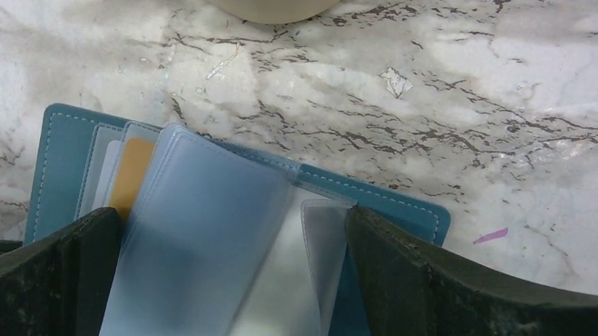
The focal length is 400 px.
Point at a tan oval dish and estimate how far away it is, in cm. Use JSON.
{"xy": [283, 3], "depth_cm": 12.4}
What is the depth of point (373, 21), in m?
0.15
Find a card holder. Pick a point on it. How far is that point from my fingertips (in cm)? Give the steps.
Where the fingertips would meet: pixel (233, 216), depth ≈ 14.9 cm
Card holder: pixel (211, 202), depth ≈ 13.8 cm
Forward = object depth − fingertip depth = 13.8 − 14.9 = -1.1 cm
Right of the fingertips ≈ -0.7 cm
Down from the fingertips ≈ -0.6 cm
Distance = √(forward² + right² + down²) = √((-1.1)² + (-0.7)² + (-0.6)²) = 1.4 cm
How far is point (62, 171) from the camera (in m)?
0.15
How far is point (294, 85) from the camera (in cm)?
15.8
